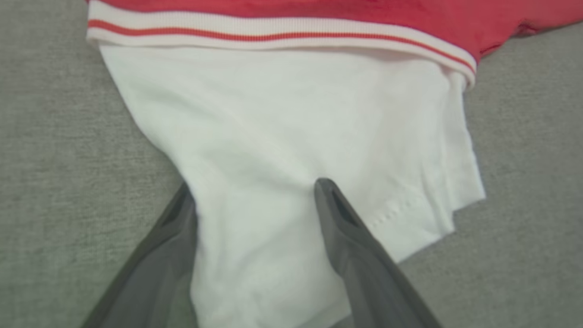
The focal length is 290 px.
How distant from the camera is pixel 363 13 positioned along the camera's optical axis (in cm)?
13.9

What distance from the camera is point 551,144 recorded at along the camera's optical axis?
0.538 ft

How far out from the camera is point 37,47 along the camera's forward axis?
10.6 cm

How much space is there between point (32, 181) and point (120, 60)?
5.7 centimetres

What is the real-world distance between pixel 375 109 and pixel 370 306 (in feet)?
0.300

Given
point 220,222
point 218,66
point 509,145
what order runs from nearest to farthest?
point 220,222 < point 218,66 < point 509,145

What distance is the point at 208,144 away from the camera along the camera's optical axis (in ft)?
0.353

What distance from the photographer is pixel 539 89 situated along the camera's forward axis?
177mm

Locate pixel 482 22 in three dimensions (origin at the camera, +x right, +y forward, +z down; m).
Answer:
(0.106, 0.167, -0.079)

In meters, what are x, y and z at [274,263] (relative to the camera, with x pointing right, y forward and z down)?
(-0.006, 0.103, 0.036)

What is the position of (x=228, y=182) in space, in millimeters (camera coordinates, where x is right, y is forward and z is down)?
(-23, 106, 7)

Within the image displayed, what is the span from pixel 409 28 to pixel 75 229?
164 millimetres

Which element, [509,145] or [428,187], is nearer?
[428,187]

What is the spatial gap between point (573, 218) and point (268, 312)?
0.526 feet

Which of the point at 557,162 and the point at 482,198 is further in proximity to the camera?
the point at 557,162

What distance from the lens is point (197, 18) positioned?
12.5 centimetres

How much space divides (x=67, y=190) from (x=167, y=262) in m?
0.058

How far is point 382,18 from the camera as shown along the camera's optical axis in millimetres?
140

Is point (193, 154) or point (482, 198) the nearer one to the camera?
point (193, 154)

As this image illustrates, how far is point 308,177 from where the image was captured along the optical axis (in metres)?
0.113

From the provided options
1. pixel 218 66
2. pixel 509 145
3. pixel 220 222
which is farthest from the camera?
pixel 509 145

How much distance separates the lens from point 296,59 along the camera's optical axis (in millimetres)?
134

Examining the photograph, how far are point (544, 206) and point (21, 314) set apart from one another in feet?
0.722
